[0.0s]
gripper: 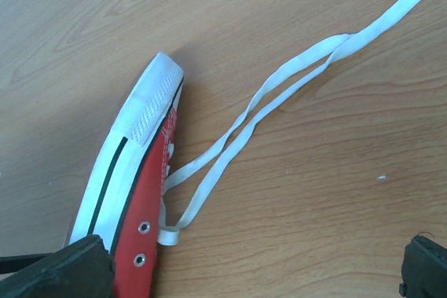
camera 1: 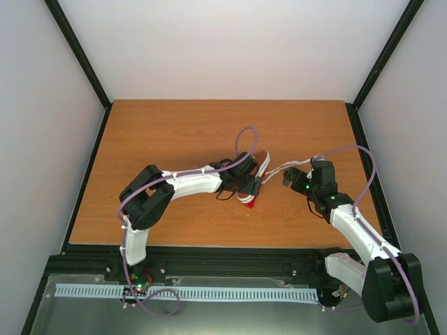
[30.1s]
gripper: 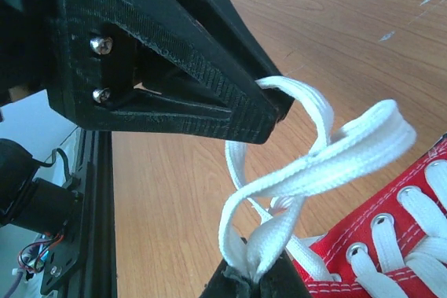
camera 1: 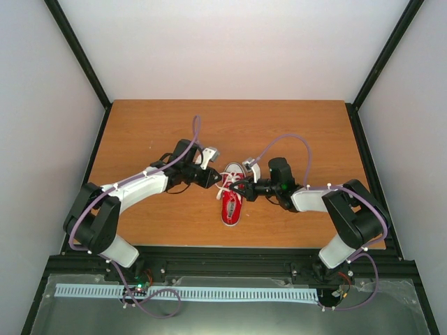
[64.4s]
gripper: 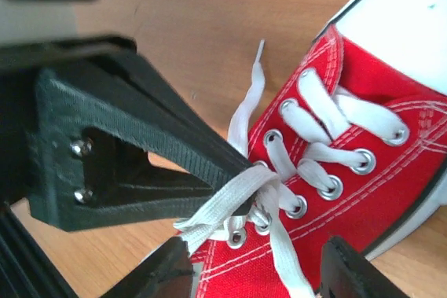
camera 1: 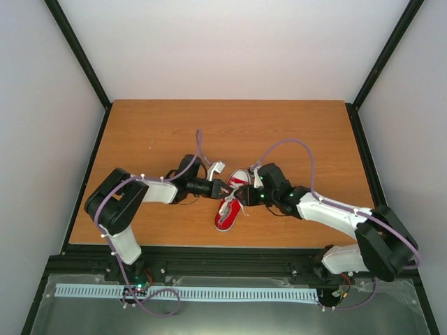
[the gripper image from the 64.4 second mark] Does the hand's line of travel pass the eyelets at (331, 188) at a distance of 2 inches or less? yep
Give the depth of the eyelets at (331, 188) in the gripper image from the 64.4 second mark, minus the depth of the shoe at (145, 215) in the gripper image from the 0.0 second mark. -2.9 inches
